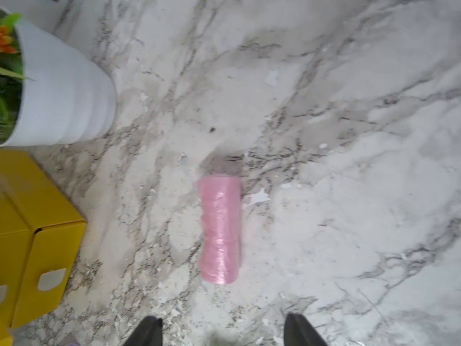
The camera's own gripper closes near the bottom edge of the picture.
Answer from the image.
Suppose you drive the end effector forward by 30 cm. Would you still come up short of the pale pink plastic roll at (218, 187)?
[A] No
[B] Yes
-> [A]
